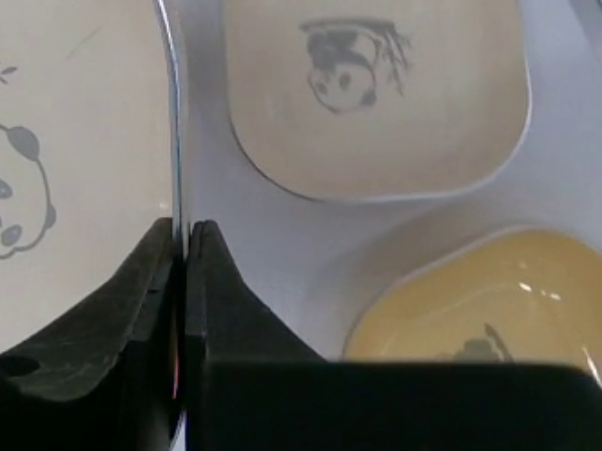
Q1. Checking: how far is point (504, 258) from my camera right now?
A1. 35.4 cm.

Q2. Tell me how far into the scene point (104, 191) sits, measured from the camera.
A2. 16.1 cm.

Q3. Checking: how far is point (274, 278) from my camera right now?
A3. 35.0 cm.

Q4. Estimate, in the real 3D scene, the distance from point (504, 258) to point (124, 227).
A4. 23.6 cm.

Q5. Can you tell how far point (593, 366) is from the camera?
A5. 37.0 cm.

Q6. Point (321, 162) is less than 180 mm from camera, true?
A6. No.

